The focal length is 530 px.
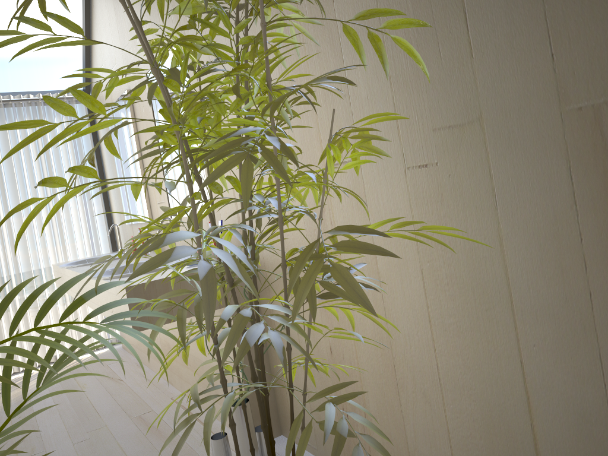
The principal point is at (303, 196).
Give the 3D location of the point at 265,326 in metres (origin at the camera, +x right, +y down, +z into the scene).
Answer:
(-0.16, 0.55, 2.23)

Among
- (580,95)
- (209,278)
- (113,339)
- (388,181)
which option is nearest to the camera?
(209,278)

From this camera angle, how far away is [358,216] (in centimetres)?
157

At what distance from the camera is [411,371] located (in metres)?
1.47

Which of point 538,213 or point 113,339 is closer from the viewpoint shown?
point 538,213

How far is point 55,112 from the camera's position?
4.21 m

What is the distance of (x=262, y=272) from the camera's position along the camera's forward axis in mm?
2174

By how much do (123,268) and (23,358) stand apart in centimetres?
187

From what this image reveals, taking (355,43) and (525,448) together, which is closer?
(355,43)

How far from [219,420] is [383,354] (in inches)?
49.9

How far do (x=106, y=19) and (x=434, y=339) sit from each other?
3.26 metres

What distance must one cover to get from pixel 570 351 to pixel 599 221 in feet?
0.92

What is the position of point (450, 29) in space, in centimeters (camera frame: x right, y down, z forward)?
(33, -38, 118)

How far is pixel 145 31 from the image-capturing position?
3.50 ft

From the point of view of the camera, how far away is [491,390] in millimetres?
1238

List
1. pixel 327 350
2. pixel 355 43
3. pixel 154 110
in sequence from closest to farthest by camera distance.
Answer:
1. pixel 355 43
2. pixel 327 350
3. pixel 154 110

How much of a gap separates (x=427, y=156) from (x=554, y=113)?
13.7 inches

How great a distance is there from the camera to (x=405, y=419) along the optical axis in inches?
60.1

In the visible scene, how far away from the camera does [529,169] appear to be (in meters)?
1.07

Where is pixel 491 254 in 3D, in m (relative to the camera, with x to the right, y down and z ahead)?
(0.42, 0.13, 1.18)

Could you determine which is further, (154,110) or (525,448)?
(154,110)

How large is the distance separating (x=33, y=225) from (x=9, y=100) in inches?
38.0

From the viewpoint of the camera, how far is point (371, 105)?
4.74 feet
